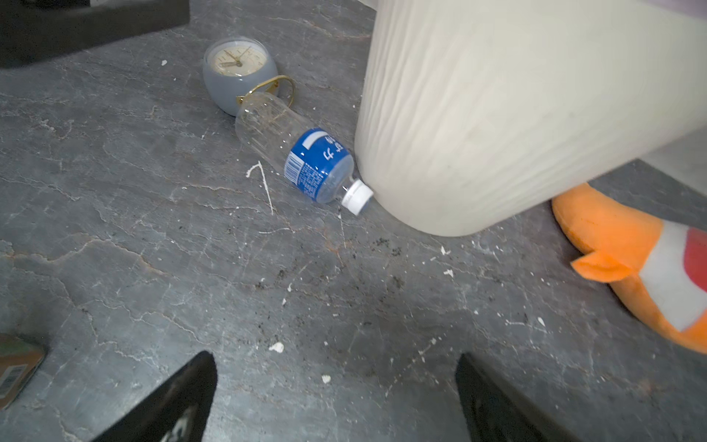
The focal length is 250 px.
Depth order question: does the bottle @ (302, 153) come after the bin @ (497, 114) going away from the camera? yes
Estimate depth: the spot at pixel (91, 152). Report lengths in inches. 11.0 in
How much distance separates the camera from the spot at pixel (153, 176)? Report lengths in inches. 10.9 in
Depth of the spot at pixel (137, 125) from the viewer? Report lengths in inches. 11.8 in
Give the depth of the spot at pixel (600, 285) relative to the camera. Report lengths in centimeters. 30.2 cm
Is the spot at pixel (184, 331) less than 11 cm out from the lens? no
